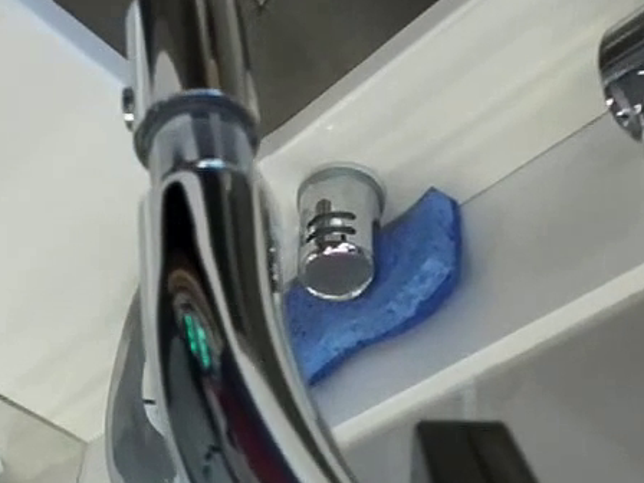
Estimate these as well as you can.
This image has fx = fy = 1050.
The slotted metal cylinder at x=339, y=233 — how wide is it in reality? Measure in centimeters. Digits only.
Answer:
3.9
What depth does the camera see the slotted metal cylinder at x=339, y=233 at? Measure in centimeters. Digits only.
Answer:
51.9
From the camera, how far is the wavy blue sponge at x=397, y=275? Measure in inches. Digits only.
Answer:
20.5
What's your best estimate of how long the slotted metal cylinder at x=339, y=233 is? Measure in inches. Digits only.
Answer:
2.8
